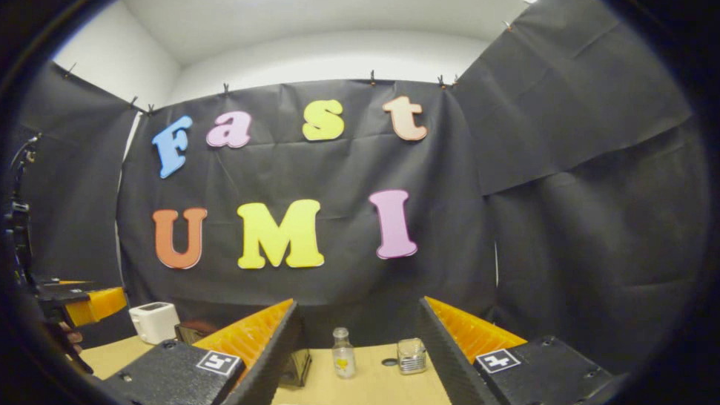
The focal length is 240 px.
For this image, determine the depth of the spot at pixel column 424, row 294. Measure in centimetres.

86.8

I'd like the distance from the camera to the spot at pixel column 546, row 248. Measure in centimetres.

63.1

Determine whether the spot at pixel column 462, row 273 is located at a distance greater than 40 centimeters from the camera. Write 1 for yes and 0 for no.

1

Can you tell how far the spot at pixel column 253, row 225 is from the camera? Measure in centimetres.

87.7

Depth of the spot at pixel column 420, row 294 from the viewer? Measure in centimetres.

86.7

Find the distance between the spot at pixel column 406, row 139 and the camera. Measure in centimetres.

103.0

The spot at pixel column 190, row 107 — depth? Measure in centimetres.

94.5

